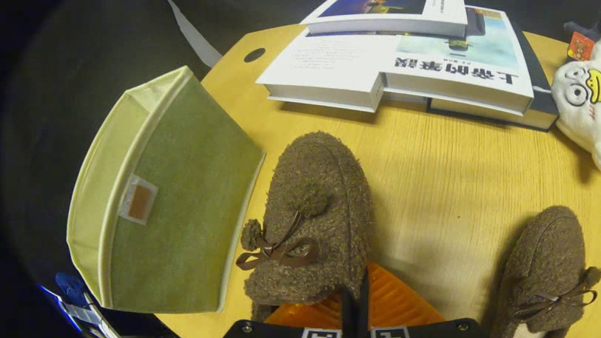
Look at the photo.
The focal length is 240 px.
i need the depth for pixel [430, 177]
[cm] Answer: Maybe 23.2 cm.
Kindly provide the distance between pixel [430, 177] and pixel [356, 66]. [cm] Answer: approx 16.7 cm
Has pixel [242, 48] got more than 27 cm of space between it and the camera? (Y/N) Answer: Y
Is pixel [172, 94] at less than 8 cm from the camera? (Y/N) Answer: N
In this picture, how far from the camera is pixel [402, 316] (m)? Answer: Its depth is about 0.072 m.
